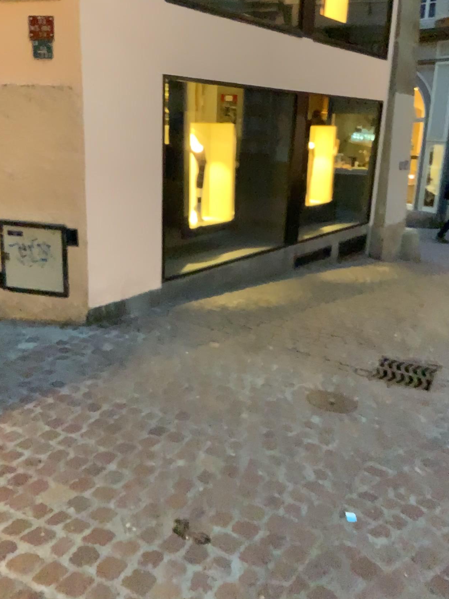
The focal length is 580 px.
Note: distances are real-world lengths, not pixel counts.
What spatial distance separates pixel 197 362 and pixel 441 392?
5.01ft

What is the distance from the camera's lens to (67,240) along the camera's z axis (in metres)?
4.23

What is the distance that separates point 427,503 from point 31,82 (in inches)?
139

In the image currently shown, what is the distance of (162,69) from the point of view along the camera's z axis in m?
4.38

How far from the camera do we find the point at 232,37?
4883 mm

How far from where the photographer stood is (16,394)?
3.18 meters

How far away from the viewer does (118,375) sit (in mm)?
3491

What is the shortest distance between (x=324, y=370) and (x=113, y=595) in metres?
2.29

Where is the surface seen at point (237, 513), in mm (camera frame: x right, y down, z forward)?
(52, 824, 2254)

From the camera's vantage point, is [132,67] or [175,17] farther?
[175,17]

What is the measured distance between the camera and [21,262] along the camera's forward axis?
4.35 meters

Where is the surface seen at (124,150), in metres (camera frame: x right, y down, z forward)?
(-0.74, -1.10, 4.26)

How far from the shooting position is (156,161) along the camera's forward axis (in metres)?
4.50

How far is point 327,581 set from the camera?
1923 mm

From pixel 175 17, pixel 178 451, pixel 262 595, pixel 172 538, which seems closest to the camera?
pixel 262 595

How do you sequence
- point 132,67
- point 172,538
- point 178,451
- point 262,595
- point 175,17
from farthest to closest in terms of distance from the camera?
1. point 175,17
2. point 132,67
3. point 178,451
4. point 172,538
5. point 262,595

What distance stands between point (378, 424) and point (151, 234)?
2421 mm

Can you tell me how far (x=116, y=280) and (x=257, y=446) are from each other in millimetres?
2189

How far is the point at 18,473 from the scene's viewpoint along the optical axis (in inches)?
96.4

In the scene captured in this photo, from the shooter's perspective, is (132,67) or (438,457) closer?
(438,457)

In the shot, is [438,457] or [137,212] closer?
[438,457]

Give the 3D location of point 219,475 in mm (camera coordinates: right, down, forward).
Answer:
(-23, 756, 2509)

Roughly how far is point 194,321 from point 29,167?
167 cm
